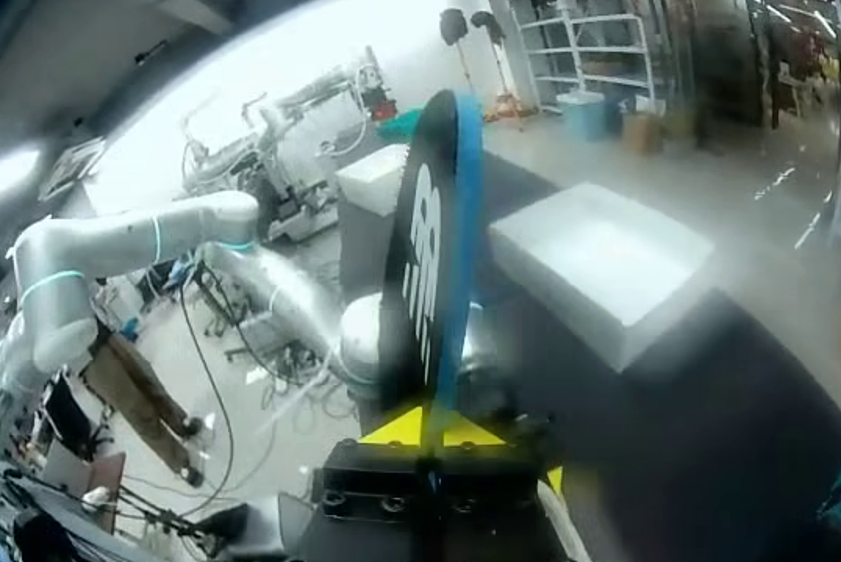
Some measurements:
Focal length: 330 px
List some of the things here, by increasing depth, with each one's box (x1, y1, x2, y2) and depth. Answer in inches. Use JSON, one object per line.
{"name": "white rectangular box", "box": [489, 183, 714, 371], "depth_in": 17.9}
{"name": "white rectangular box", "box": [336, 144, 408, 216], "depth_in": 41.9}
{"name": "brown cardboard box", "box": [663, 110, 696, 139], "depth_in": 91.3}
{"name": "brown cardboard box", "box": [622, 113, 661, 155], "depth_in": 95.0}
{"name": "blue storage bin", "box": [556, 91, 608, 141], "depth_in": 117.9}

